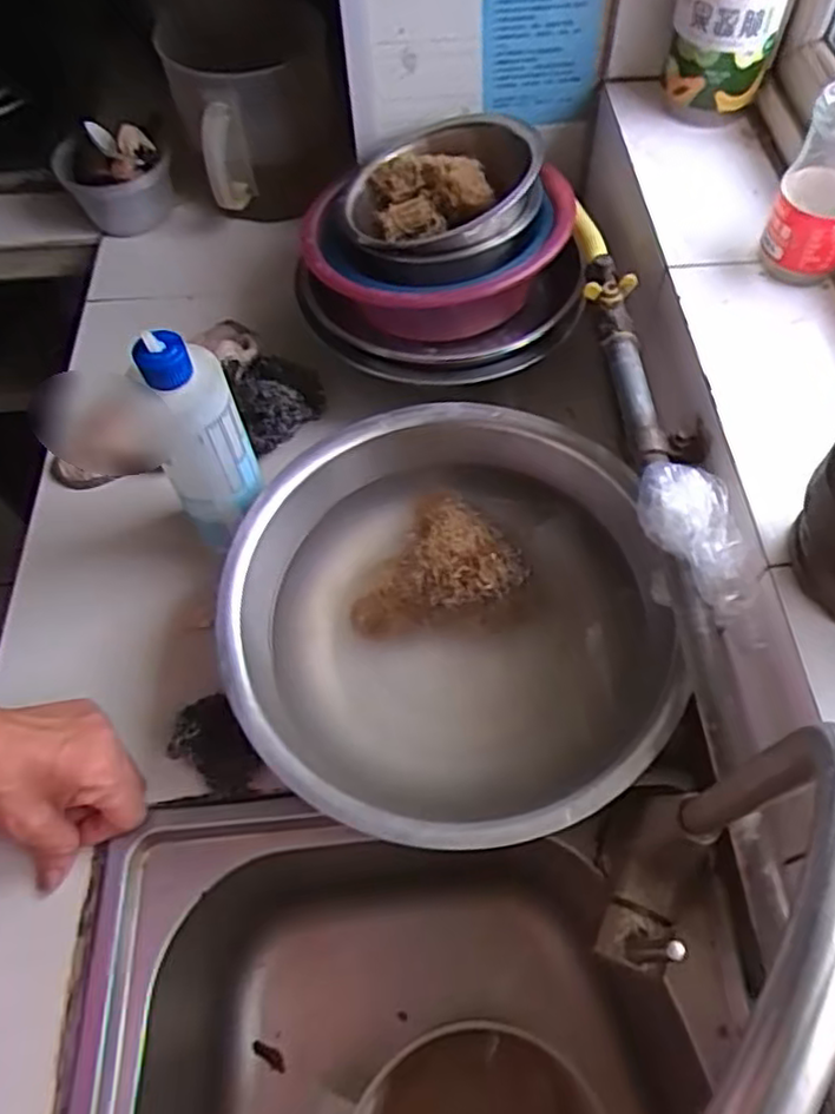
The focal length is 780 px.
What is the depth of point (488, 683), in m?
0.521
